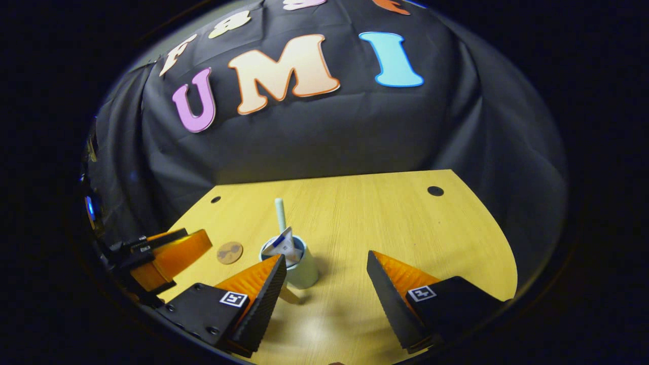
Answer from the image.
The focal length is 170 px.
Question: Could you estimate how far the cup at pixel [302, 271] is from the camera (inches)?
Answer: 8.8 in

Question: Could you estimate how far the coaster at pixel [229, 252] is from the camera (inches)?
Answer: 13.6 in

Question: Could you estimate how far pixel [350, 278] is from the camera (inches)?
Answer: 10.3 in

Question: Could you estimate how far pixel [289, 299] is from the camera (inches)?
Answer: 7.8 in

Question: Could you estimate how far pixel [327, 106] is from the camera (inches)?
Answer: 18.4 in

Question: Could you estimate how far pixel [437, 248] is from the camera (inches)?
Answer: 10.6 in

